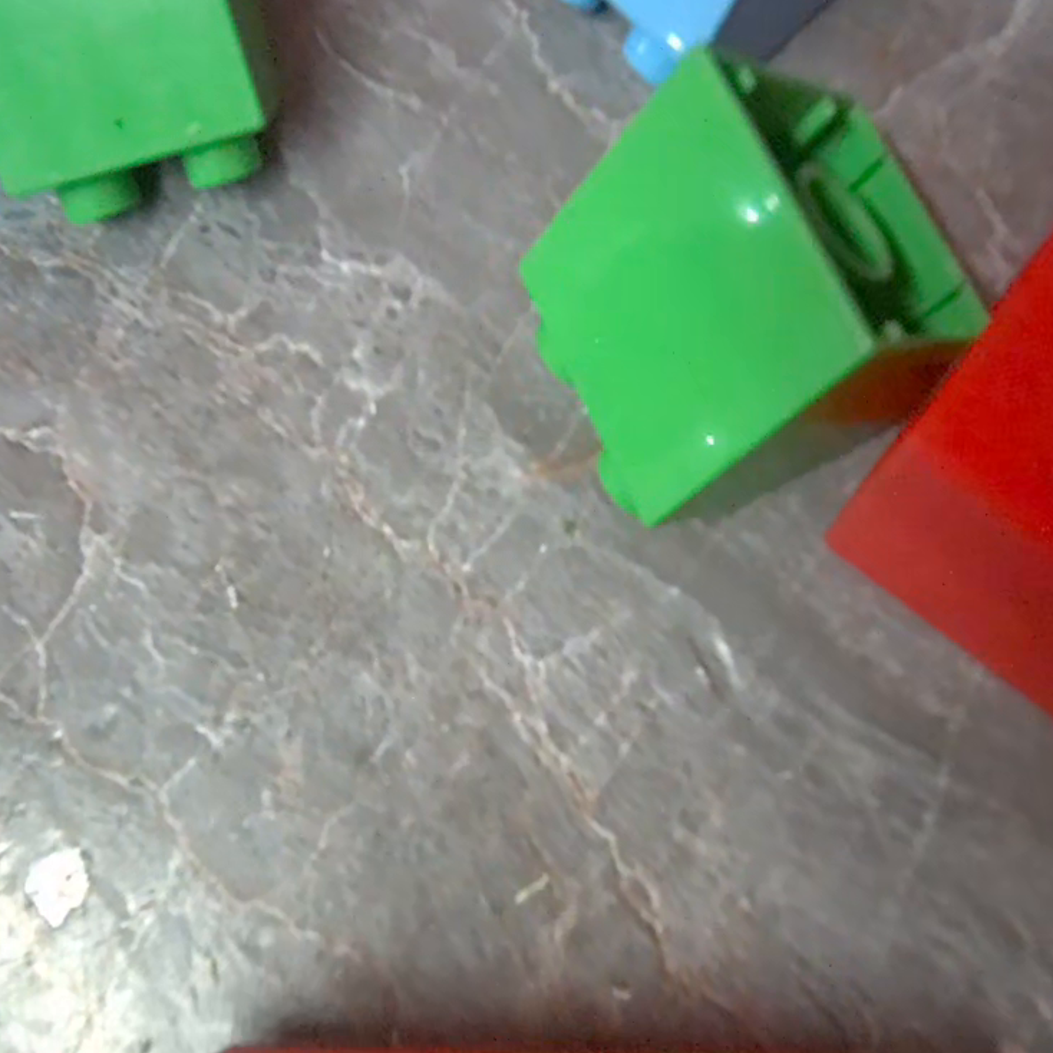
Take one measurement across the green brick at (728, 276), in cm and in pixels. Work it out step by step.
Physical size ≈ 4.4 cm
Edges: (561, 379), (904, 169)
Size in the image = √((904 − 561)² + (379 − 169)²) = 402 px
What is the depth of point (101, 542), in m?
0.117
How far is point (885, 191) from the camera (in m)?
0.105
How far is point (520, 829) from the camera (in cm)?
10.7
